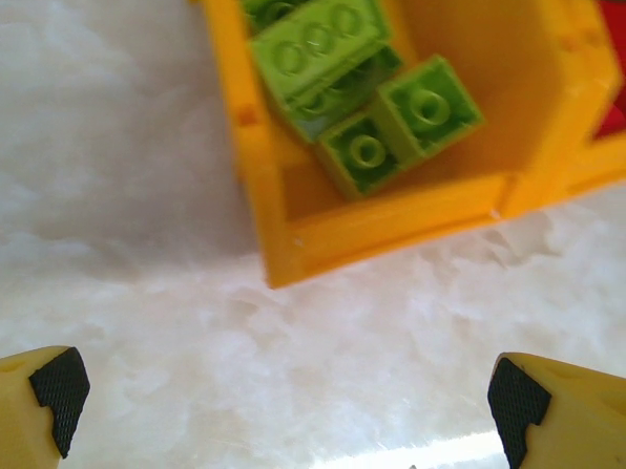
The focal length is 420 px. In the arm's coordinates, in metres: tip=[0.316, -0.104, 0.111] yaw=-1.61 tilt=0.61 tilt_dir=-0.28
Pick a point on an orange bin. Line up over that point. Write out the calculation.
Orange bin: at (526, 44)
Going straight down, the gripper lands at: (249, 323)
Error right in the picture: about 0.091 m
Error up in the picture: about 0.105 m
Picture right, in the arm's axes = (cos(yaw), sin(yaw)) = (cos(-1.61), sin(-1.61)) = (-0.039, -0.999)
Picture up, in the arm's axes = (-sin(yaw), cos(yaw)) = (0.999, -0.039)
Move = error right * picture right + error up * picture up = 0.091 * (-0.039, -0.999) + 0.105 * (0.999, -0.039) = (0.101, -0.095) m
Target = tip + move = (0.316, -0.104) + (0.101, -0.095) = (0.417, -0.199) m
Length of the move = sqrt(0.101^2 + (-0.095)^2) = 0.139 m
Lined up before the move (within 0.02 m)? 0.139 >= 0.02, so no
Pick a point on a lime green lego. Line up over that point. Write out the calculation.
Lime green lego: at (354, 151)
Going straight down, the gripper lands at: (249, 323)
Error right in the picture: about 0.041 m
Error up in the picture: about 0.076 m
Picture right, in the arm's axes = (cos(yaw), sin(yaw)) = (cos(-1.61), sin(-1.61)) = (-0.039, -0.999)
Picture up, in the arm's axes = (-sin(yaw), cos(yaw)) = (0.999, -0.039)
Move = error right * picture right + error up * picture up = 0.041 * (-0.039, -0.999) + 0.076 * (0.999, -0.039) = (0.074, -0.044) m
Target = tip + move = (0.316, -0.104) + (0.074, -0.044) = (0.390, -0.148) m
Length of the move = sqrt(0.074^2 + (-0.044)^2) = 0.086 m
Lined up before the move (within 0.02 m)? 0.086 >= 0.02, so no
